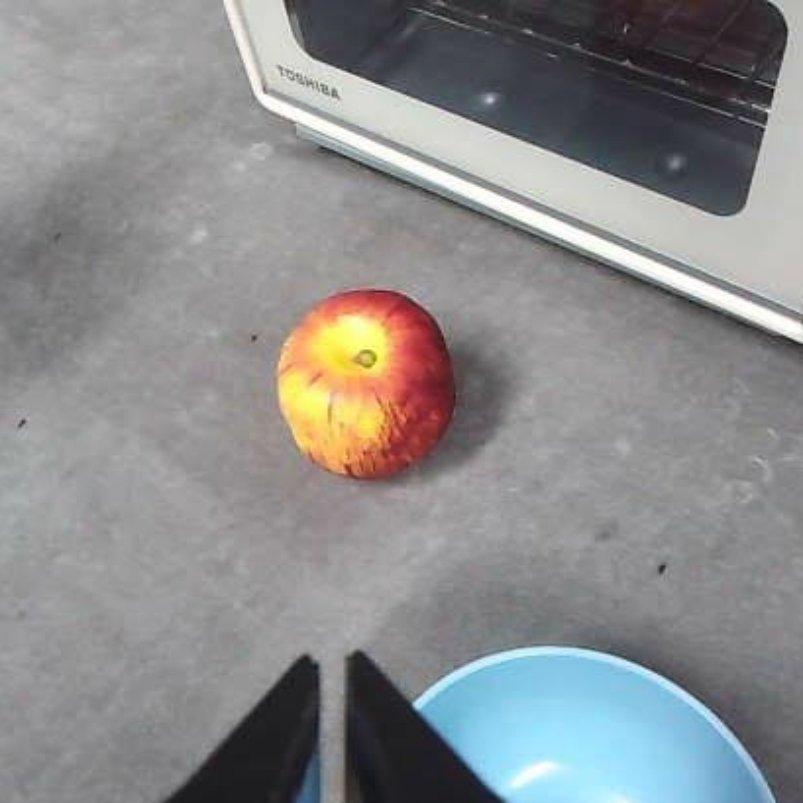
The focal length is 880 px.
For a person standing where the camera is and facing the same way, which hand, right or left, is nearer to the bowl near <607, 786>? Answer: Right
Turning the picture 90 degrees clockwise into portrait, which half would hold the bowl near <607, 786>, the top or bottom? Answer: Bottom
